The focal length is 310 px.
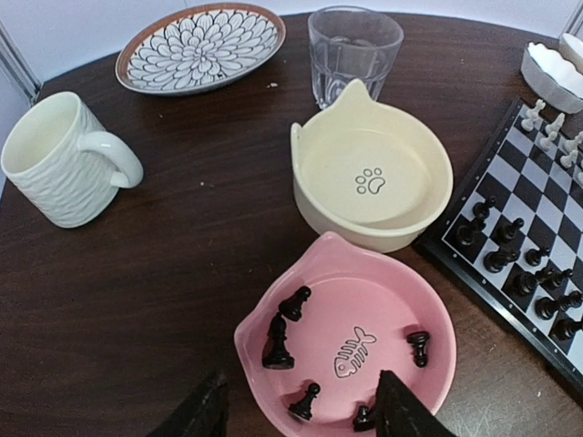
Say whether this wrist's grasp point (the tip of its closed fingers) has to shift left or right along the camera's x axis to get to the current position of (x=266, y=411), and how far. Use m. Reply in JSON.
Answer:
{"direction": "left", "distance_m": 0.020}

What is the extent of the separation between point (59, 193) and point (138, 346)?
5.39 inches

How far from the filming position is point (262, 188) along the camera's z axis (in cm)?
25.5

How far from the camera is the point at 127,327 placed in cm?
20.3

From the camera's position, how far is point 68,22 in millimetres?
305

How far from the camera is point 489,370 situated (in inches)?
7.49

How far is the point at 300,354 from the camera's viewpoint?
19.0 centimetres

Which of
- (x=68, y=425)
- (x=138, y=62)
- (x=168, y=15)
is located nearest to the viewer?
(x=68, y=425)

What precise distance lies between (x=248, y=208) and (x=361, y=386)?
0.160 meters

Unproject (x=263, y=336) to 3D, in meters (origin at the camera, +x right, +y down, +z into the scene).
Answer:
(-0.023, 0.069, 0.185)

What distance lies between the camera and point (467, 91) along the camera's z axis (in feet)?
1.060

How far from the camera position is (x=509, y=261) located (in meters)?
0.191

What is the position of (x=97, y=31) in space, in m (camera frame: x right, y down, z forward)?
(-0.319, -0.308, 0.340)

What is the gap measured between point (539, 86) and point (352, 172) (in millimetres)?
354

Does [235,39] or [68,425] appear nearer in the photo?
[68,425]

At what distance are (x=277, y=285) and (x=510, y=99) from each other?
1.286 ft

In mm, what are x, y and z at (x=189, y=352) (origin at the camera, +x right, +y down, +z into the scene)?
(-79, 89, 197)

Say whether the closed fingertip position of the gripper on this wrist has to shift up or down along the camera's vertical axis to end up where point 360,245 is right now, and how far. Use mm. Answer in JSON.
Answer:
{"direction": "up", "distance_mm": 40}

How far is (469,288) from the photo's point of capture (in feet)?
0.679

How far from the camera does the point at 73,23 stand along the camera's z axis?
0.310 m

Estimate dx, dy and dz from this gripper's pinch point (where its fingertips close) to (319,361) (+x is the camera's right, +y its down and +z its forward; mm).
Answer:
(12, 35, 95)

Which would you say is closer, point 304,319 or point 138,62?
point 304,319

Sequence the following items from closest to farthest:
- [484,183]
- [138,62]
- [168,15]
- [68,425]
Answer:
1. [68,425]
2. [484,183]
3. [138,62]
4. [168,15]

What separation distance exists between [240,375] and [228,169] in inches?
6.70

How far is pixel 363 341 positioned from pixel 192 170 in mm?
202

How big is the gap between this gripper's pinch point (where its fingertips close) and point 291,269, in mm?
95
